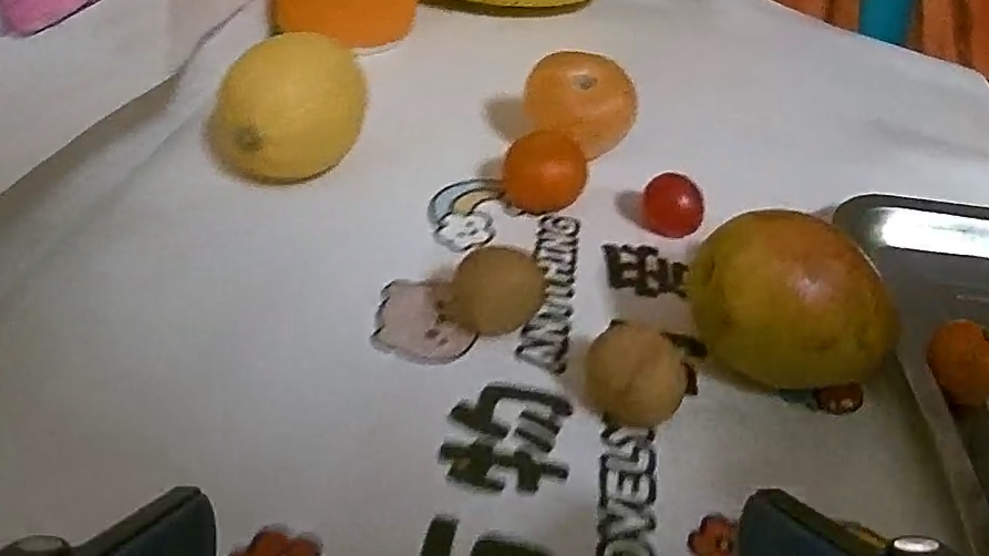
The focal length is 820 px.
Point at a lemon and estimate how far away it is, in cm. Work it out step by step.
Position in the image: (288, 105)
Opposite edges: (265, 184), (314, 33)
Size in pixels = √((314 − 265)² + (184 − 33)²) = 159 px
Actual size ≈ 5.9 cm
Distance = focal length × actual size / size in pixels = 820 × 5.9 / 159 = 30.4 cm
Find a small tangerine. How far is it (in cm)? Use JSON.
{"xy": [966, 360], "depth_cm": 23.3}
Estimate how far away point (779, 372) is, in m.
0.23
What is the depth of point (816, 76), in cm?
47.9
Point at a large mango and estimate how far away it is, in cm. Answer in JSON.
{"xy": [794, 299], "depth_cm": 21.4}
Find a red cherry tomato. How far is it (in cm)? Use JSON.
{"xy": [672, 205], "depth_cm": 29.9}
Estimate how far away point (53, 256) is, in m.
0.25
